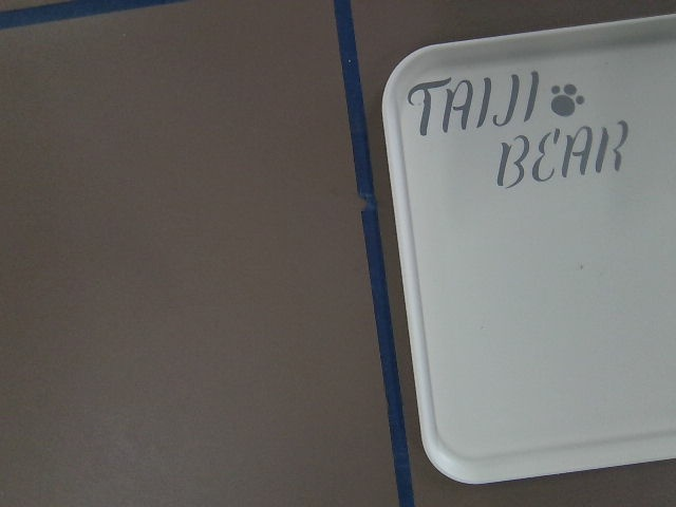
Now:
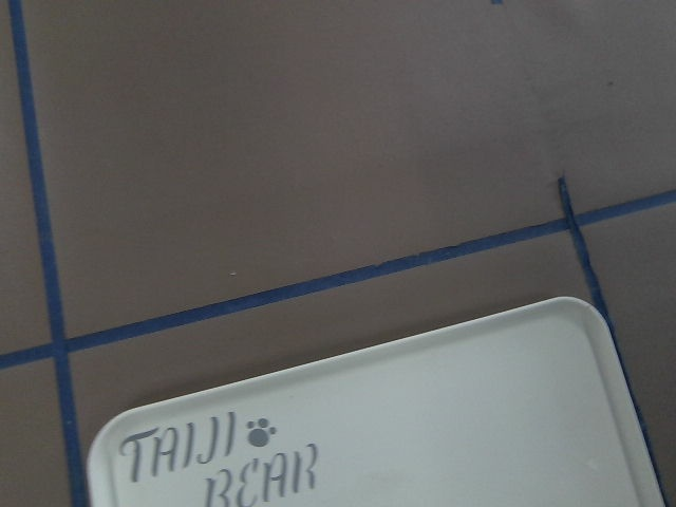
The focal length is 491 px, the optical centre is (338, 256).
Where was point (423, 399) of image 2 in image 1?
out of view
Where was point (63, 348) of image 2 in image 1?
out of view
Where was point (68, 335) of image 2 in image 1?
out of view
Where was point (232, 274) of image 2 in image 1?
out of view
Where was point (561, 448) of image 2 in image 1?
out of view
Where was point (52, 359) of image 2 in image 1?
out of view
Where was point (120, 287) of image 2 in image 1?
out of view
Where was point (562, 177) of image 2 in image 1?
out of view
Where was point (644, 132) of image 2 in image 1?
out of view
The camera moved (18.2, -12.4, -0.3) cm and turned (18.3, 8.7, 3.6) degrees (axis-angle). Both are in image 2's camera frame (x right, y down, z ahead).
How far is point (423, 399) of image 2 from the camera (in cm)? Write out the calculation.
Same point in image 1: out of view, so can't triangulate
Depth by eye ≈ 35.8 cm
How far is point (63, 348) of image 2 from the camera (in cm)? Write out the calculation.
Same point in image 1: out of view, so can't triangulate
Depth by eye ≈ 33.2 cm
